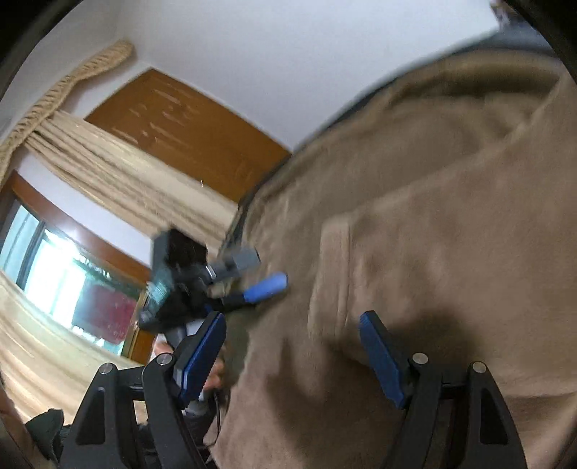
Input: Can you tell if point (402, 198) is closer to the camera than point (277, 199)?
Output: Yes
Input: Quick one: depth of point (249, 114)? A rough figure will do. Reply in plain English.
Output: From the viewpoint of this photo, point (249, 114) is 164 centimetres away.
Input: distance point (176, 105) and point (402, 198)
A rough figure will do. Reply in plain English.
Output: In the real scene, point (176, 105) and point (402, 198) are separated by 187 centimetres, point to point.
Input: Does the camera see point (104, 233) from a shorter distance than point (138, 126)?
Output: Yes
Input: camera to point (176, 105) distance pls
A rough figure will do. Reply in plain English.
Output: Seen from the camera, point (176, 105) lies at a depth of 129 centimetres.
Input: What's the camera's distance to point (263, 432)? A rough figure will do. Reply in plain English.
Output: Looking through the camera, point (263, 432) is about 17 centimetres away.
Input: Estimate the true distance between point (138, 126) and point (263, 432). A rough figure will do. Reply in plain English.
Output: The estimated distance from point (263, 432) to point (138, 126) is 178 centimetres.
